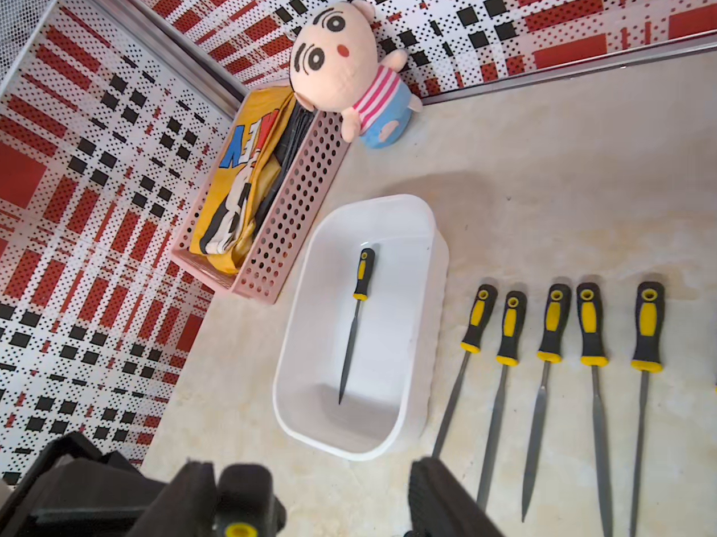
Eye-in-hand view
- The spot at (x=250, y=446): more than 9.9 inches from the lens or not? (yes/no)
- Yes
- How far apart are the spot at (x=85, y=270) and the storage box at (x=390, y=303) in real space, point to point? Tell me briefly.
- About 19.3 inches, straight-line.
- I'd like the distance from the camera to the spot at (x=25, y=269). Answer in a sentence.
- It's roughly 19.7 inches from the lens.
